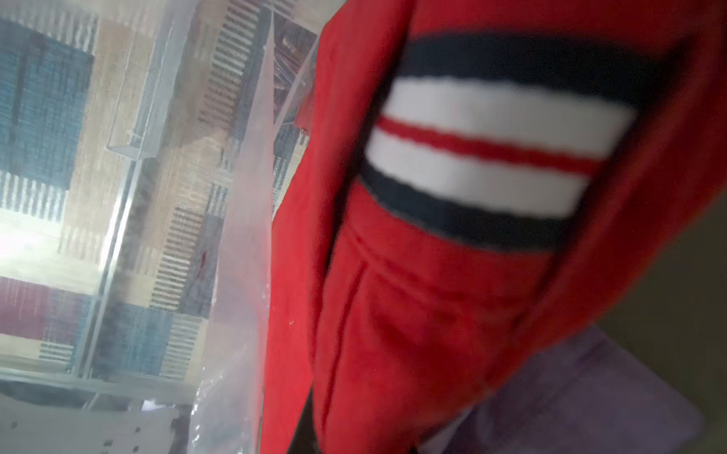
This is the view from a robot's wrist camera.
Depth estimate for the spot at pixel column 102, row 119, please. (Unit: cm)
~51.6 cm
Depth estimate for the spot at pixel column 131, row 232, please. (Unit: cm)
~58.2 cm
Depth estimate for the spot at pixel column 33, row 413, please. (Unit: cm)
~30.0 cm
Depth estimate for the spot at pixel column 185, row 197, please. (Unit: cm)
~59.9 cm
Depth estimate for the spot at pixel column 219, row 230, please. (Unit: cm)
~63.9 cm
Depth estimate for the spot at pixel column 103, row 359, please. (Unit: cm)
~63.6 cm
